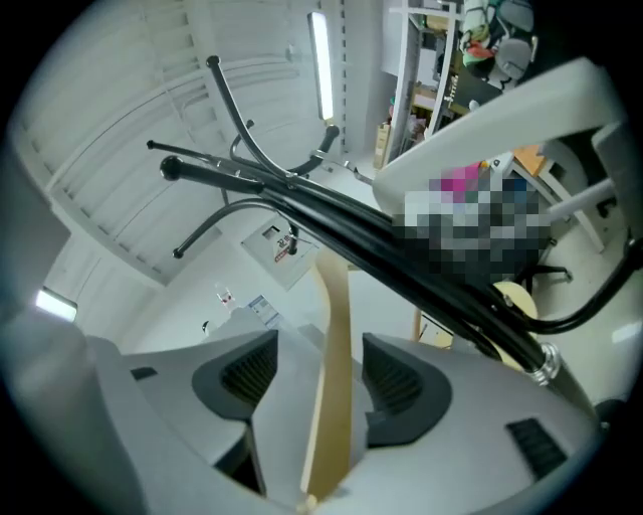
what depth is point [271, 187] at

17.3 cm

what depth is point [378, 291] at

87.9 cm

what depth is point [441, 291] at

9.7 cm

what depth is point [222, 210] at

21.0 cm

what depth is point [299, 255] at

103.3 cm

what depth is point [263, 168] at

18.7 cm

